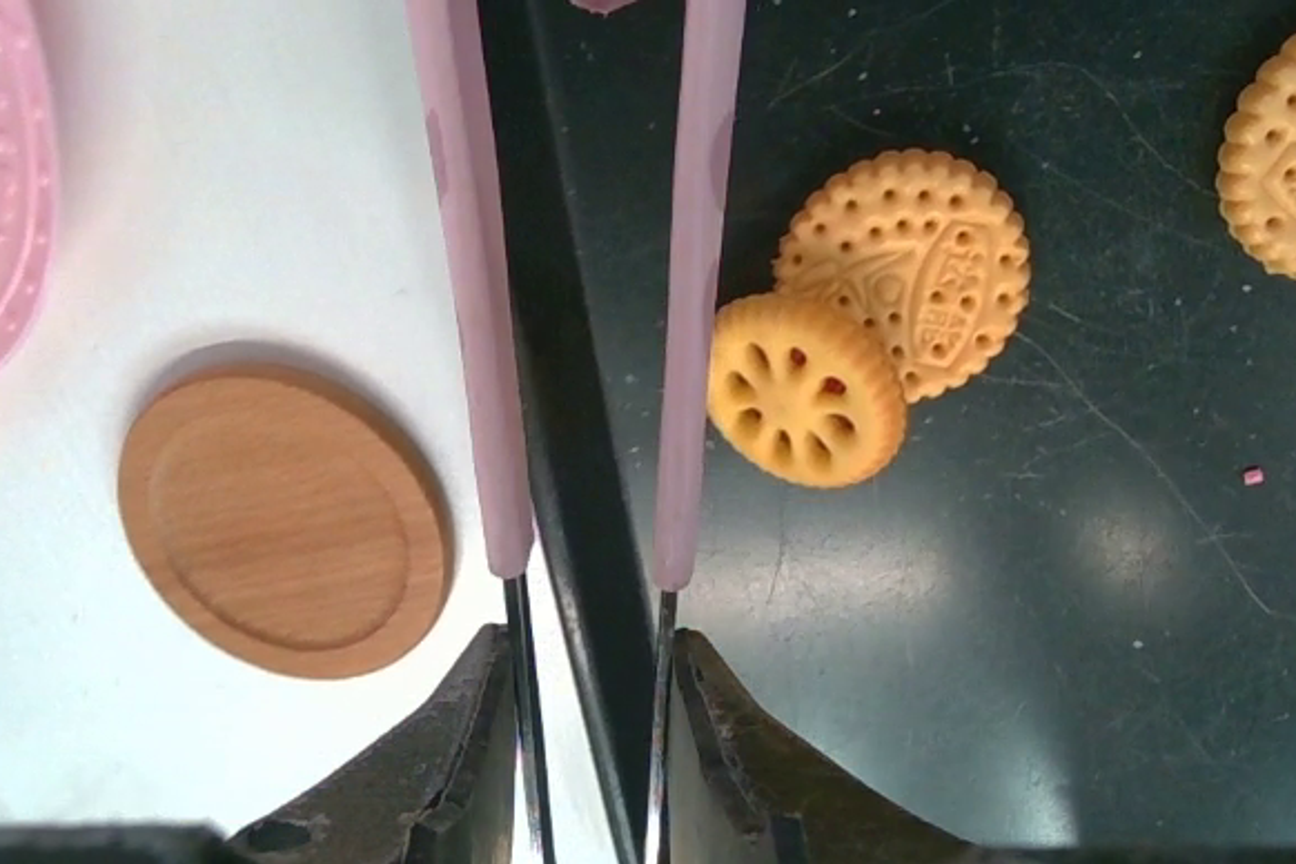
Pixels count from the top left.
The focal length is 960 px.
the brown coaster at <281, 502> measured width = 8.8 cm
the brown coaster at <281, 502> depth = 24.0 cm
